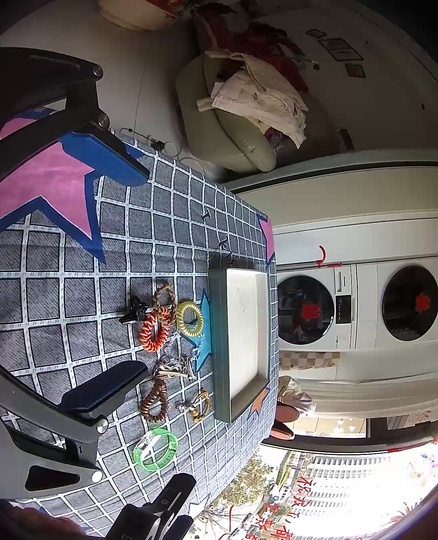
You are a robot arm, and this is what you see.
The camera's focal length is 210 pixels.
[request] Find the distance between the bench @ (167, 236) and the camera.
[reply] 28.1 centimetres
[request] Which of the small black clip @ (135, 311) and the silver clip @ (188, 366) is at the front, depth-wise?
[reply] the small black clip
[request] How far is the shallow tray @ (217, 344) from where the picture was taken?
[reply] 33.3 centimetres
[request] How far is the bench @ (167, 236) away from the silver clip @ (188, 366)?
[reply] 18.6 centimetres
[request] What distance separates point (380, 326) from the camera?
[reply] 98.9 centimetres
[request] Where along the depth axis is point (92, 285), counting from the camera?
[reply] 18.6 centimetres
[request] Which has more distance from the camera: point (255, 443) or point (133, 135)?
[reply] point (133, 135)
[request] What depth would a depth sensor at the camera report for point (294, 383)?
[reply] 103.8 centimetres
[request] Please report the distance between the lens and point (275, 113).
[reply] 83.8 centimetres
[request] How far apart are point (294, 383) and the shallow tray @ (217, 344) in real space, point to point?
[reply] 102.6 centimetres
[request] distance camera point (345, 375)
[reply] 123.3 centimetres
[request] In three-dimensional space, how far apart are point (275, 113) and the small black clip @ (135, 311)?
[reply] 117.5 centimetres
